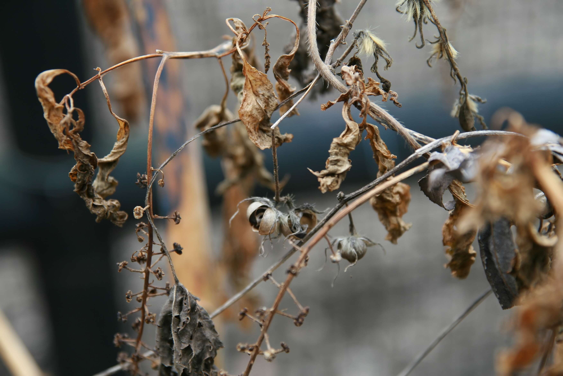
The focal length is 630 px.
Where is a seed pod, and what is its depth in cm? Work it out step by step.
Pixel: (352, 247)
Opposite edges: (332, 244), (375, 243)
Apparent size = √((375 - 332)² + (244 - 243)²) = 43 px
True size ≈ 1.1 cm
Depth = focal length × true size / apparent size = 630 × 1.1 / 43 = 16.1 cm
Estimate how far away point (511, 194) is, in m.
0.113
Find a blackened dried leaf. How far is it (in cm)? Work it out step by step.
Pixel: (84, 152)
Opposite edges: (43, 71), (121, 225)
Apparent size = √((121 - 43)² + (225 - 71)²) = 173 px
True size ≈ 4.2 cm
Depth = focal length × true size / apparent size = 630 × 4.2 / 173 = 15.3 cm
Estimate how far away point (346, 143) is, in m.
0.149
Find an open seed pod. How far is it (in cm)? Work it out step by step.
Pixel: (300, 221)
Opposite edges: (285, 235), (314, 208)
Apparent size = √((314 - 285)² + (235 - 208)²) = 40 px
True size ≈ 1.0 cm
Depth = focal length × true size / apparent size = 630 × 1.0 / 40 = 15.8 cm
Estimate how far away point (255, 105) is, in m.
0.157
